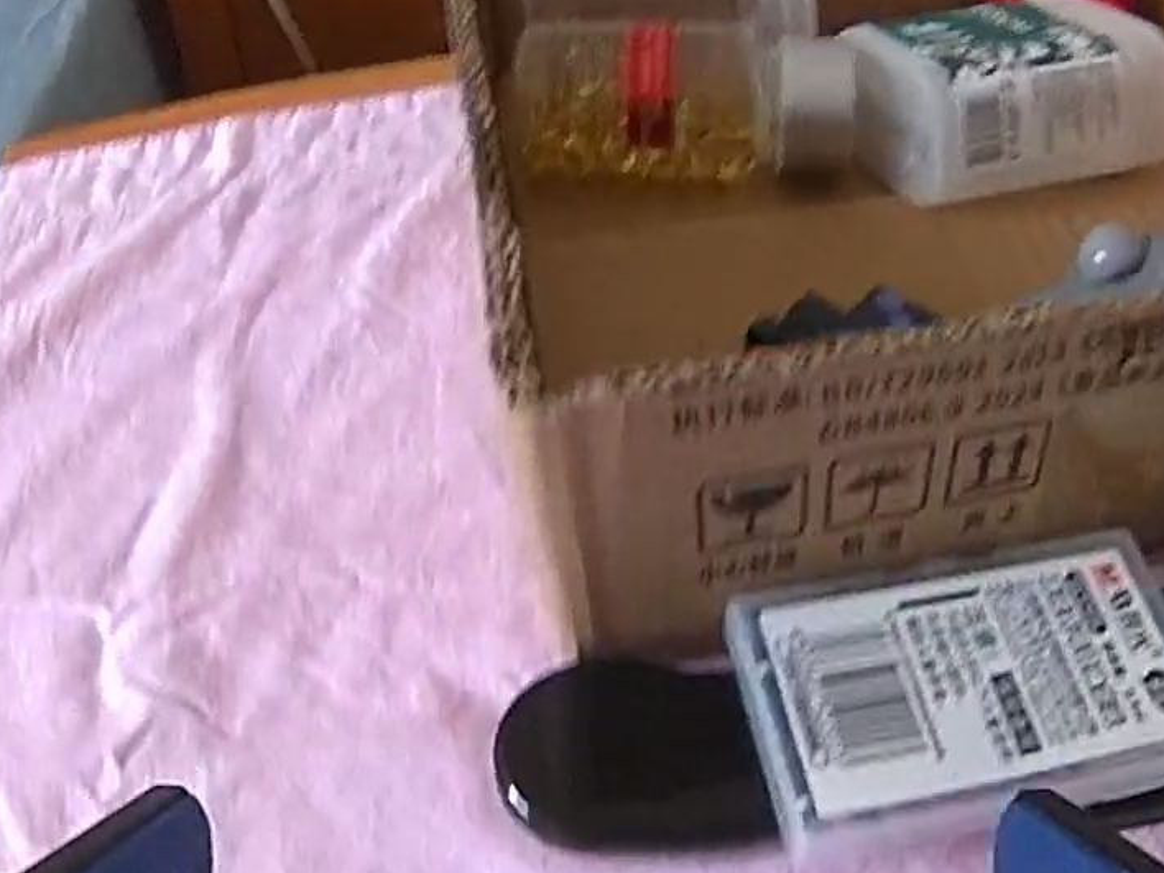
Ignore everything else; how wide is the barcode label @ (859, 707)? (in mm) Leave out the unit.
21
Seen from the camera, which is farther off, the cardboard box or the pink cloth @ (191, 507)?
pink cloth
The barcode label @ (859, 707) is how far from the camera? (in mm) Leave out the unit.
217
